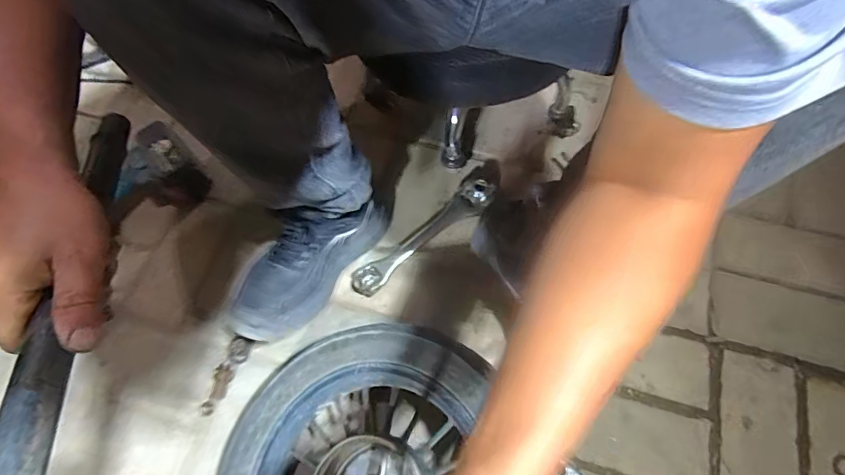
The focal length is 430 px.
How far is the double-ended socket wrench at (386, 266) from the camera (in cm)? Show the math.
Opposite edges: (355, 292), (491, 182)
Actual span across the line of sight ≈ 25.3 cm
Apparent span = sqrt((491 - 355)^2 + (292 - 182)^2) = 175 px
Depth = focal length * actual span / apparent span = 430 * 25.3 / 175 = 62.2 cm
